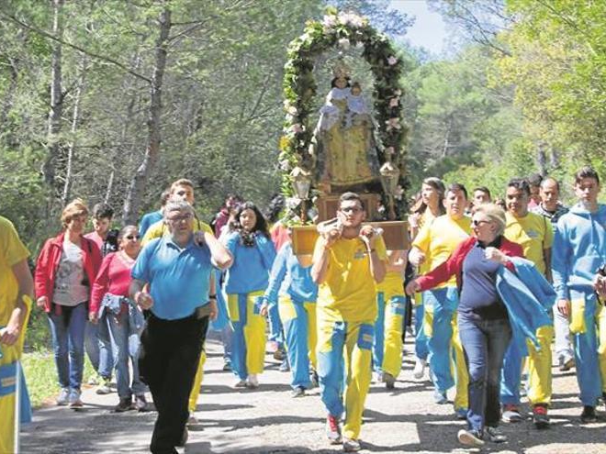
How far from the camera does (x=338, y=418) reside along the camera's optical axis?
7.82m

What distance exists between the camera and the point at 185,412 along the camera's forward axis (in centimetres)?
703

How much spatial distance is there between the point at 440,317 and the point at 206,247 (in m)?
2.91

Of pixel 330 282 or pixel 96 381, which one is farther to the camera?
pixel 96 381

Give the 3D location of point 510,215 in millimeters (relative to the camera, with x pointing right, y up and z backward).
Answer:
(1977, 113, -9233)

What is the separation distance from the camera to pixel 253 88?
29342mm

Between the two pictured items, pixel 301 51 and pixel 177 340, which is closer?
pixel 177 340

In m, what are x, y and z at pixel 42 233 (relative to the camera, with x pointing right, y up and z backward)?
(-5.52, -0.14, -20.78)

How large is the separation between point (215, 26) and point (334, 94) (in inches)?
398

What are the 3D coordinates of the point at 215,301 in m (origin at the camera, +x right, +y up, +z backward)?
(-0.65, -0.55, -7.27)

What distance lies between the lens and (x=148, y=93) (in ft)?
90.0

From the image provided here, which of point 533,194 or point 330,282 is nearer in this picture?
point 330,282

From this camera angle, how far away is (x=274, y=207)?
42.9 ft

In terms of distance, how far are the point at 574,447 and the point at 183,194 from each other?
383cm

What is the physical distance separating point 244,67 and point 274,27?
15.2ft

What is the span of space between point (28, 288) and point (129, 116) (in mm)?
21757

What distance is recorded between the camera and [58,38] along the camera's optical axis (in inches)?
700

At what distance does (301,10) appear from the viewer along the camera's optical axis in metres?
27.3

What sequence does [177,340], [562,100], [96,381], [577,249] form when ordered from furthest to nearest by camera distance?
1. [562,100]
2. [96,381]
3. [577,249]
4. [177,340]

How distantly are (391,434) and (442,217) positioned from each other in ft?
6.88

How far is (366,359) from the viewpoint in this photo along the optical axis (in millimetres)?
7711

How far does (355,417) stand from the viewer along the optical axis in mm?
7541

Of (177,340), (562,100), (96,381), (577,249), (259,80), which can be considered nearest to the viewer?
(177,340)
